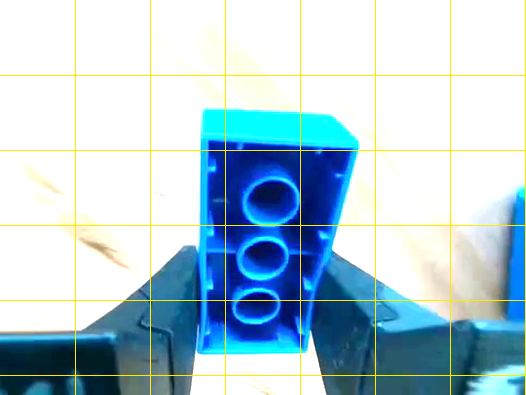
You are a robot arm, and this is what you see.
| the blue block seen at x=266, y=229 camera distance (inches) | 3 |
